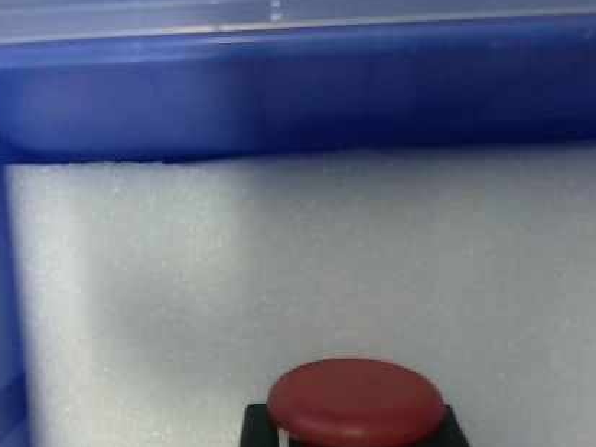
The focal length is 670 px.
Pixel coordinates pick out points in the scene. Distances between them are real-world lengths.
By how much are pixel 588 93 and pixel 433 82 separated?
3.5 centimetres

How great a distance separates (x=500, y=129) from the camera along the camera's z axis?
0.515 feet

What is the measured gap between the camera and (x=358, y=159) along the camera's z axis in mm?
162

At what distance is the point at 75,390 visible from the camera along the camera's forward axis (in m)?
0.167

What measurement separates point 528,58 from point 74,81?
88 millimetres

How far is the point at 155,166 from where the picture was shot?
0.530ft

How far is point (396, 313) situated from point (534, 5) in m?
0.079

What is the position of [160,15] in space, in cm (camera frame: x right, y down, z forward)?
(-2.5, -3.9, 12.3)

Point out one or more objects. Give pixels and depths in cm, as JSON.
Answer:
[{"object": "red-capped button", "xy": [358, 403], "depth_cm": 13.1}]

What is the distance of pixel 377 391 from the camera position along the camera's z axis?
0.134 meters

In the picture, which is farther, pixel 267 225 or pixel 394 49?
pixel 267 225

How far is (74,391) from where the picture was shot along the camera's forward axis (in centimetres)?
16.7

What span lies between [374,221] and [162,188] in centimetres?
5.2

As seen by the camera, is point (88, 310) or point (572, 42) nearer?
point (572, 42)

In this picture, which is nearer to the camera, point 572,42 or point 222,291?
point 572,42

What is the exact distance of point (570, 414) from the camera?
0.170 meters

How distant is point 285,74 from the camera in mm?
130

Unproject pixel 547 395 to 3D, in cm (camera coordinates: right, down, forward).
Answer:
(6.3, 4.3, 16.9)
